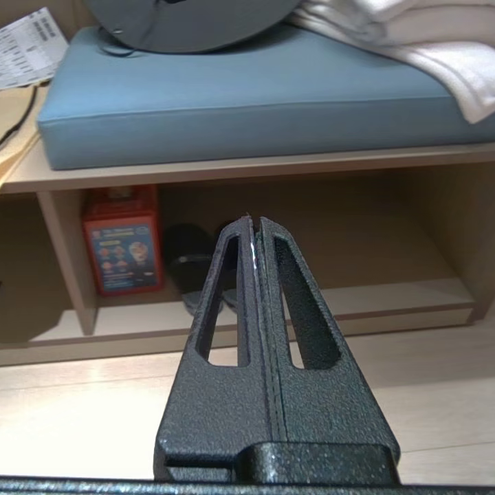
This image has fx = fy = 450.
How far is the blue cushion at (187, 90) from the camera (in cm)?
66.3
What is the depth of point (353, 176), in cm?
126.7
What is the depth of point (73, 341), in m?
0.874
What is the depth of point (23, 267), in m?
1.016
